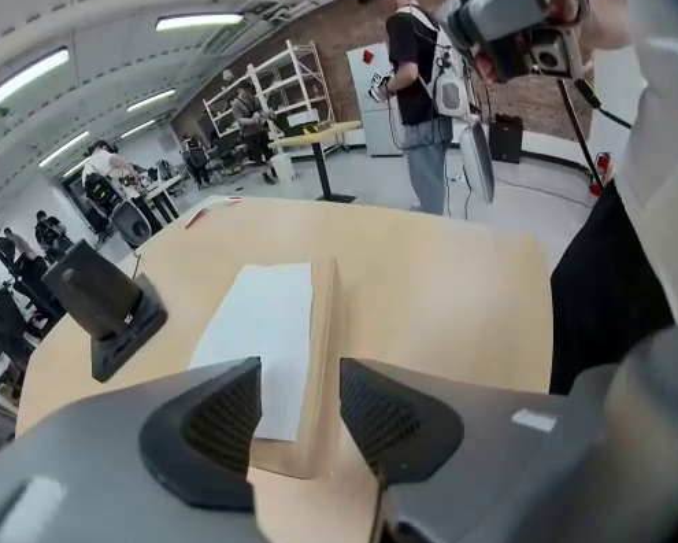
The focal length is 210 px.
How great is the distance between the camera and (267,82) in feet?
9.287

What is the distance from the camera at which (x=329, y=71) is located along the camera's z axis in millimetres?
2575

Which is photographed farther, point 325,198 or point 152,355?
point 325,198

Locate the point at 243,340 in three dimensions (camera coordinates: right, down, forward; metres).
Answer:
(-0.063, 0.048, 0.126)

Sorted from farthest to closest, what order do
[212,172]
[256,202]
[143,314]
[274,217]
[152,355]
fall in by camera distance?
1. [212,172]
2. [256,202]
3. [274,217]
4. [143,314]
5. [152,355]

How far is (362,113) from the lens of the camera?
8.056ft

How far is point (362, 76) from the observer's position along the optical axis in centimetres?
207.2

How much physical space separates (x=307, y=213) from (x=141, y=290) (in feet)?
1.255

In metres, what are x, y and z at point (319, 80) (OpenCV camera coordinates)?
(-0.182, -3.201, 2.687)

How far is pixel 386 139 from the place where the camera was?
2.587 meters

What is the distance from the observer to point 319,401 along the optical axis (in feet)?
0.352

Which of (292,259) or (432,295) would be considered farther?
(292,259)

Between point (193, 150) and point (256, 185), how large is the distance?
2415 mm

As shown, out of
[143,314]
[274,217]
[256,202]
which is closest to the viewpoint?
[143,314]

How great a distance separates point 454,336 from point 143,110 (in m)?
7.322

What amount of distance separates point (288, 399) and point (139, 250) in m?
0.798

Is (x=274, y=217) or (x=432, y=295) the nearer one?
(x=432, y=295)

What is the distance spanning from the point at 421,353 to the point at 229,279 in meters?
0.300

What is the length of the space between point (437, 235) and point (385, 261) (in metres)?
0.095

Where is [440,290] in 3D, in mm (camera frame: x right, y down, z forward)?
(119, 22, 238)

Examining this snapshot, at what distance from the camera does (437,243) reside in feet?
0.952

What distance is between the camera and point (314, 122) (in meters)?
1.510

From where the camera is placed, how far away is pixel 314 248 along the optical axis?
334 mm
